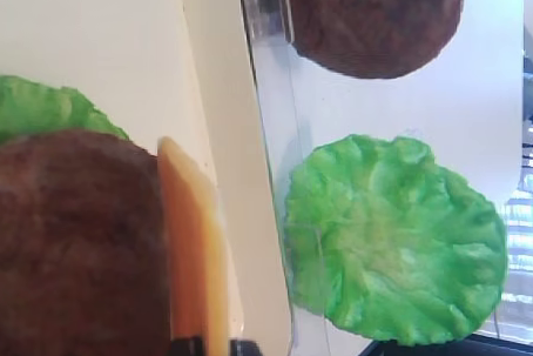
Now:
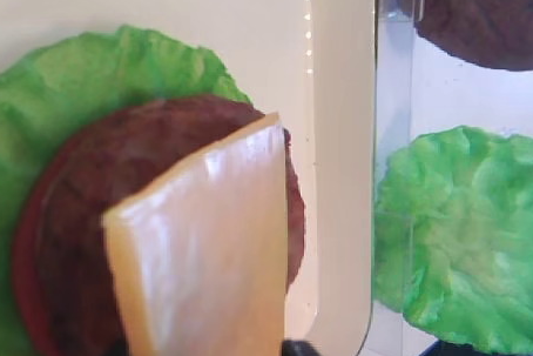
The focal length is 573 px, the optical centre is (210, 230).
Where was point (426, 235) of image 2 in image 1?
[337, 241]
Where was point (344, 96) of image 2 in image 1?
[232, 118]
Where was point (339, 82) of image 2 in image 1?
[226, 106]
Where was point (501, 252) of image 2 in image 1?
[406, 247]
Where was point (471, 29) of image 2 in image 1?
[342, 44]
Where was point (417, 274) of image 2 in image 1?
[336, 279]
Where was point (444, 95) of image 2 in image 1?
[341, 107]
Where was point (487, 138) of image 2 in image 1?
[374, 143]
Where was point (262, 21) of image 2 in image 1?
[138, 56]
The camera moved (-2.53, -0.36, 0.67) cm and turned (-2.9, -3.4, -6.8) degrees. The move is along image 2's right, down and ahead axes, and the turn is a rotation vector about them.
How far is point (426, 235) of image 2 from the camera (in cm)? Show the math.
In image 1: (337, 241)
Lens distortion: small
With the camera's turn undone = (337, 241) rotated by (2.9, 3.4, 6.8) degrees = (373, 229)
Shift in x = 373 - 426 = -53 px
Pixels from centre = 373 - 210 = 163 px
Depth = (focal length × move right - pixels from centre × move ahead) / shift = (573 × (-2.53) - 163 × 0.67) / (-53) = (-1449.69 - 109.21) / (-53) = -1558.9 / (-53) = 29.4 cm
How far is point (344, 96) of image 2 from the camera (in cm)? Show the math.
In image 1: (232, 118)
Lens distortion: small
With the camera's turn undone = (232, 118) rotated by (2.9, 3.4, 6.8) degrees = (282, 93)
Shift in x = 282 - 344 = -62 px
Pixels from centre = 282 - 210 = 72 px
Depth = (focal length × move right - pixels from centre × move ahead) / shift = (573 × (-2.53) - 72 × 0.67) / (-62) = (-1449.69 - 48.24) / (-62) = -1497.93 / (-62) = 24.2 cm
